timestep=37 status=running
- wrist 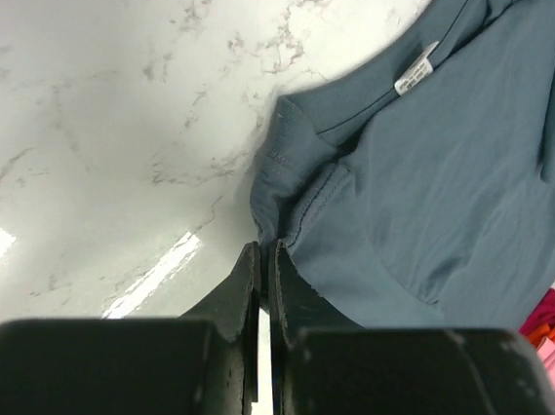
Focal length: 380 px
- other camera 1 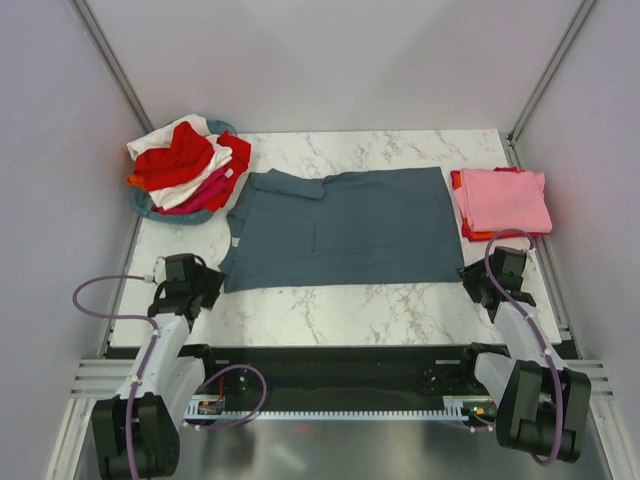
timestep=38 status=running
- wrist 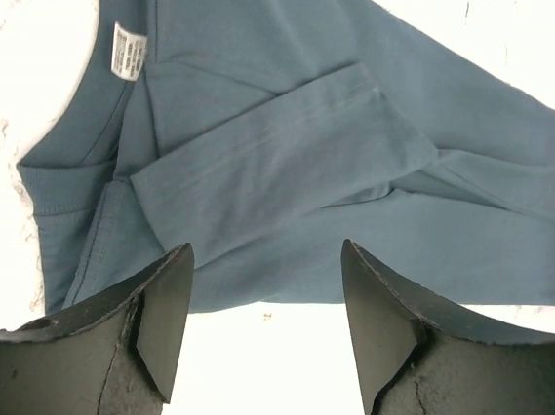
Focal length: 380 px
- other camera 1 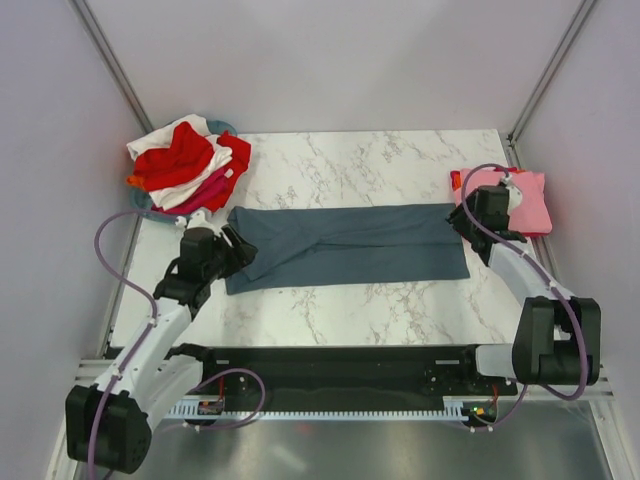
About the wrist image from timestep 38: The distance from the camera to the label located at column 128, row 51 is 213 millimeters.
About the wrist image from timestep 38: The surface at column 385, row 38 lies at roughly 319 millimeters from the camera.
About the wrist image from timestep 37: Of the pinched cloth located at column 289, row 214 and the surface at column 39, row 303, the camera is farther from the pinched cloth located at column 289, row 214.
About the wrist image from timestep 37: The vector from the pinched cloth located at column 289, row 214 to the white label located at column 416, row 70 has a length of 108 millimeters.
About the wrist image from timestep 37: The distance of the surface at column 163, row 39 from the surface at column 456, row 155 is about 219 millimeters.
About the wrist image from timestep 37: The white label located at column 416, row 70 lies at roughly 206 millimeters from the camera.
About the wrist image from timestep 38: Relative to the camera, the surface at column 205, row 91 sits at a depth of 239 millimeters.
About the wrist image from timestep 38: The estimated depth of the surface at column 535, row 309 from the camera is 477 millimeters.
